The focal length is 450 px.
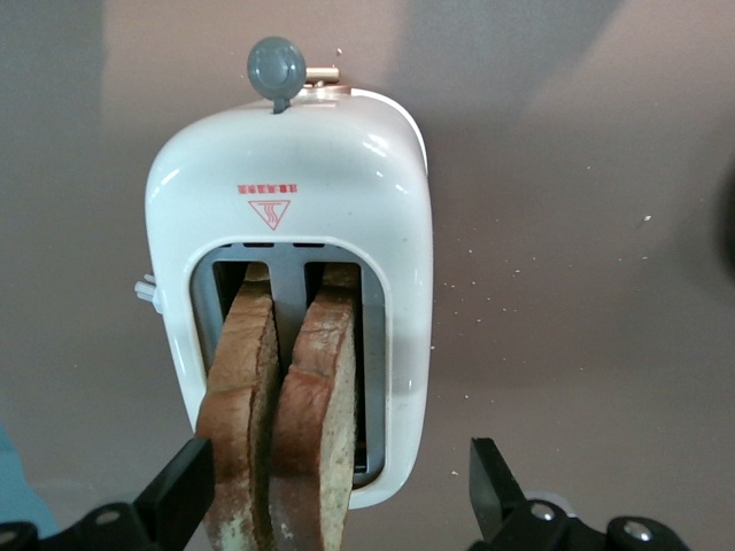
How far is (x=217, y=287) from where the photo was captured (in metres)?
0.206

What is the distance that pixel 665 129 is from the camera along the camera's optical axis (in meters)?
0.311

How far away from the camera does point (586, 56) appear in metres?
0.295

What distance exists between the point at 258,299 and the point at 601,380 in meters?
0.340

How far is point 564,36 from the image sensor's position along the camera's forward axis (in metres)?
0.291

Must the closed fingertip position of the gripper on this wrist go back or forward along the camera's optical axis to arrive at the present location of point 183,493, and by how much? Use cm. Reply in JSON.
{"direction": "back", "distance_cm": 3.8}

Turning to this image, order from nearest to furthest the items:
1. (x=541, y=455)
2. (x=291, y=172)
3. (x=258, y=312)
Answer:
(x=291, y=172), (x=258, y=312), (x=541, y=455)

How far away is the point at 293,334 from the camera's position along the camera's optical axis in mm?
213

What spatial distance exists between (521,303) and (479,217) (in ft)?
0.284

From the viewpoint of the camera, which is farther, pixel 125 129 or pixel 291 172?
pixel 125 129

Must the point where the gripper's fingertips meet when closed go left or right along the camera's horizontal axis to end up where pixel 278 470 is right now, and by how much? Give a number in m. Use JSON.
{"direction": "left", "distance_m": 0.022}

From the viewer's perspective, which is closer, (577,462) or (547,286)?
(547,286)

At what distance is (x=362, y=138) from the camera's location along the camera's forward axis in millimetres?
177

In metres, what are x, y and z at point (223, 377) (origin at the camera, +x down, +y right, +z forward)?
(0.037, -0.056, 0.169)

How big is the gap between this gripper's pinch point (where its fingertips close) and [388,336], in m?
0.057

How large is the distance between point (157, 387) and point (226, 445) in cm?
33.0

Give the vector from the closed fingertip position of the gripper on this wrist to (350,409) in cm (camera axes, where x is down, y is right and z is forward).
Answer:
(0.0, 0.0, 4.9)

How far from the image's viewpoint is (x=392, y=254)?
18.7cm

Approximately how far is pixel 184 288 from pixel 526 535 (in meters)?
0.165

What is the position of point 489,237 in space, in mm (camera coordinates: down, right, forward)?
(-34, 94, 353)

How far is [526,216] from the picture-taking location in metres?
0.344

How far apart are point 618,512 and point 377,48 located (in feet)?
1.697

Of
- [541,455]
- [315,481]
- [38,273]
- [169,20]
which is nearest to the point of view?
[315,481]

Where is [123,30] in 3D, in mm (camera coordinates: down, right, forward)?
(-172, -171, 304)

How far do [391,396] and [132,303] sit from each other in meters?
0.288

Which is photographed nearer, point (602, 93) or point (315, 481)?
point (315, 481)

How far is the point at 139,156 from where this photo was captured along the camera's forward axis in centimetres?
34.0
